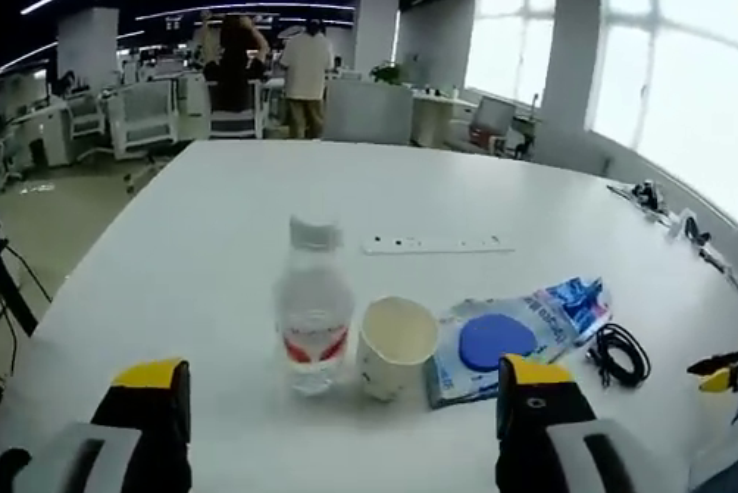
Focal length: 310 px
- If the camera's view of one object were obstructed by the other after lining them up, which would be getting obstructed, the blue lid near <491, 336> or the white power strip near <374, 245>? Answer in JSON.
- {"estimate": "the white power strip"}
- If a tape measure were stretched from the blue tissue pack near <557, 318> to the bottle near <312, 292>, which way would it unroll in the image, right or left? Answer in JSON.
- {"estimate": "left"}
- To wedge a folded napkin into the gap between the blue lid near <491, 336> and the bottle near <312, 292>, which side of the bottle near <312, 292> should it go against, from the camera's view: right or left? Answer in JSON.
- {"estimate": "right"}
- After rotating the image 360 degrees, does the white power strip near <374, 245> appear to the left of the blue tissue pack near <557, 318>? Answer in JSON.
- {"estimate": "yes"}
